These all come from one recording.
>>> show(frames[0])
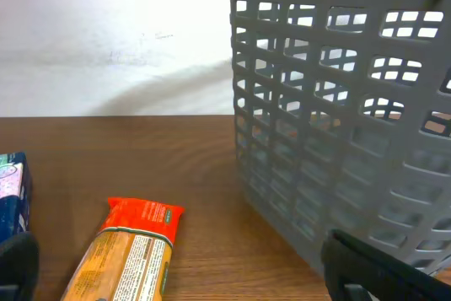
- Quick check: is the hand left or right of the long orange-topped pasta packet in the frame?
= right
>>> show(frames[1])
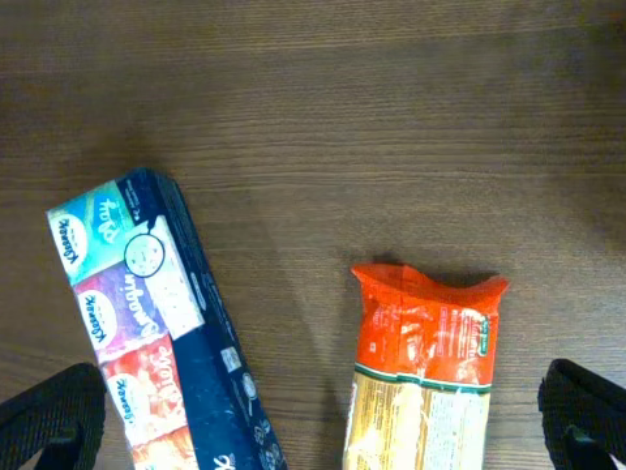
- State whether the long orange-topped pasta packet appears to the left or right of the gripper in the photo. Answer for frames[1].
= right
